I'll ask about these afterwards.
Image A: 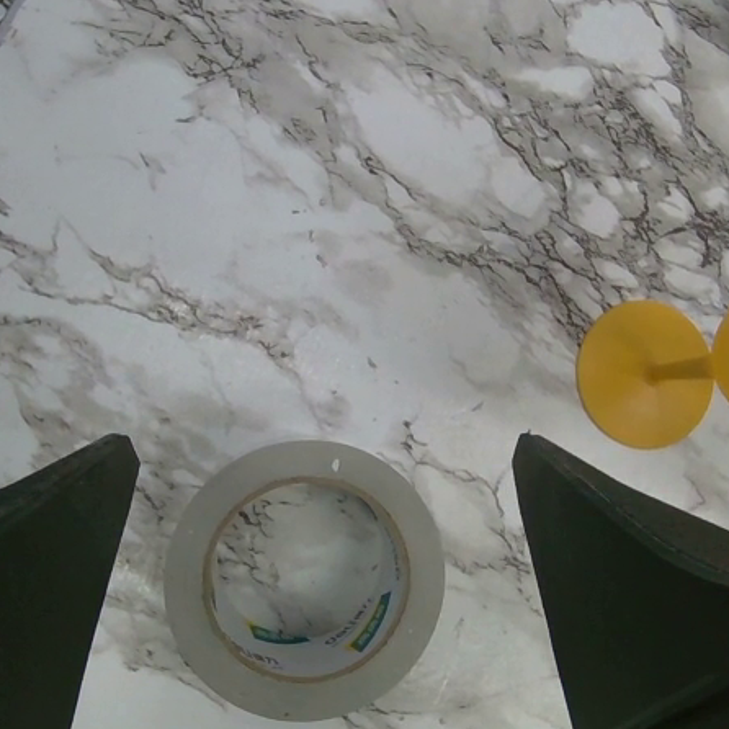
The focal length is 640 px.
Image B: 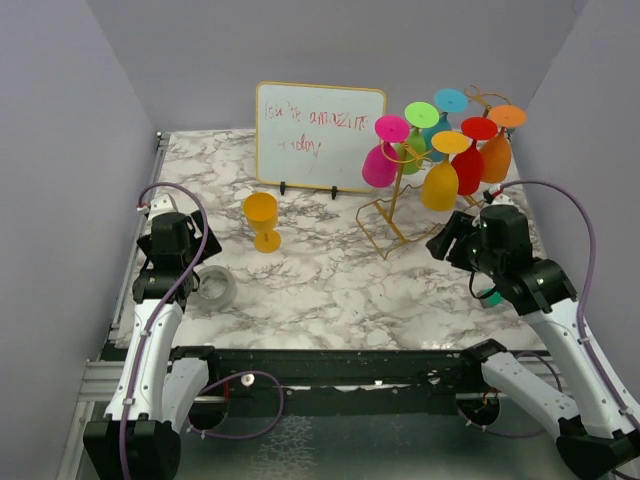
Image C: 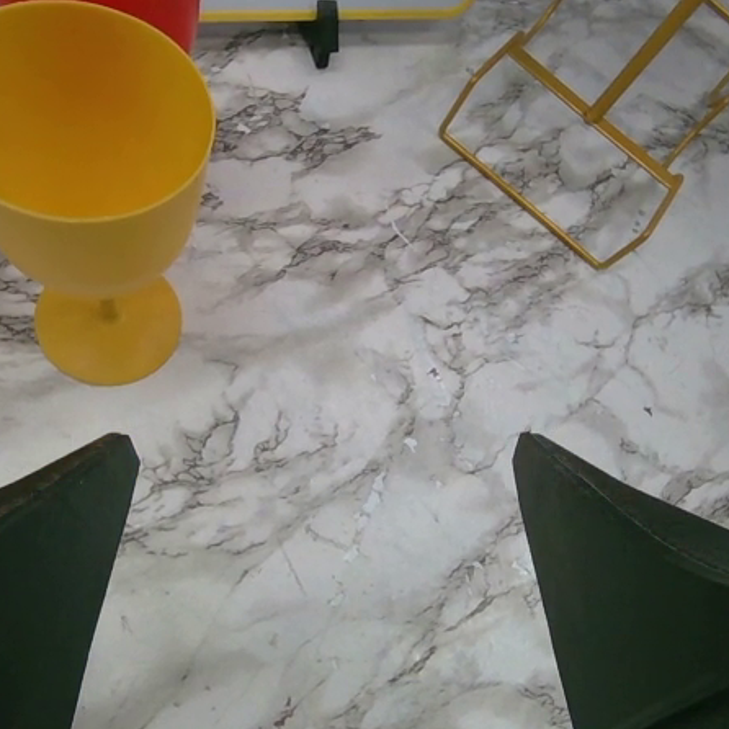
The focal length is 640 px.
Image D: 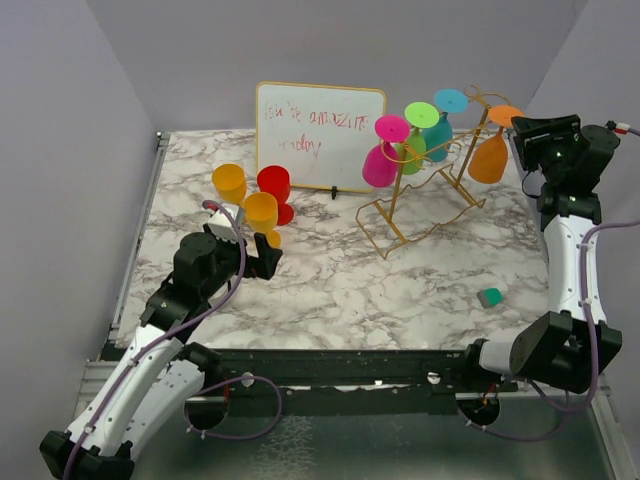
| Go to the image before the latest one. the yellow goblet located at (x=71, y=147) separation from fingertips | 17.9 centimetres |
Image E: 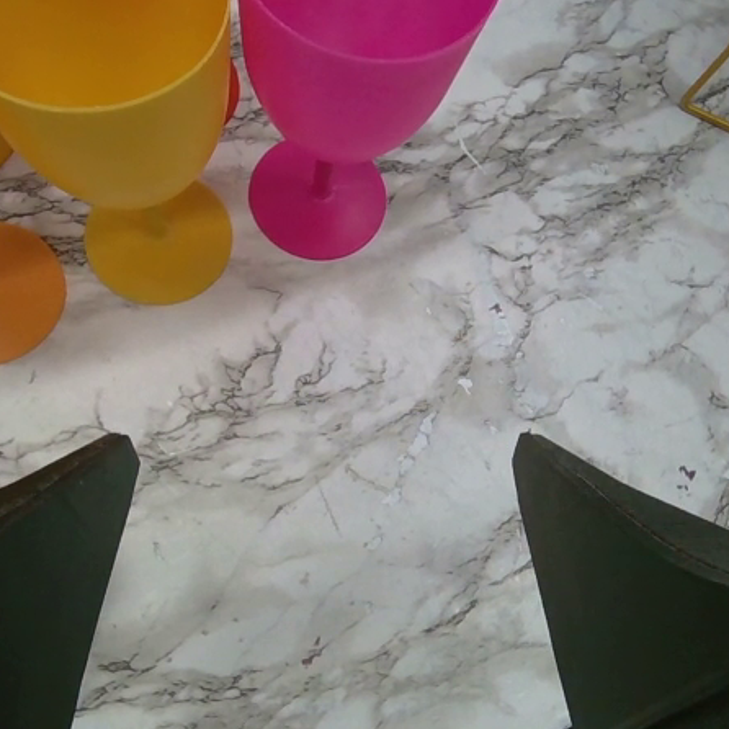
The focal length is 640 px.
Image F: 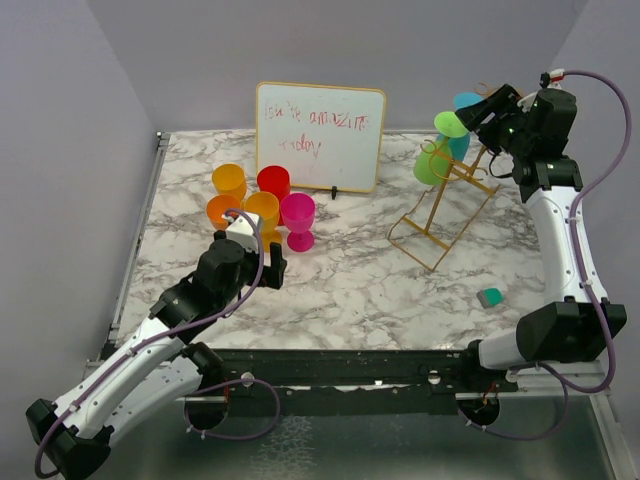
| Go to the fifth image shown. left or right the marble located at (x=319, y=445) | left |
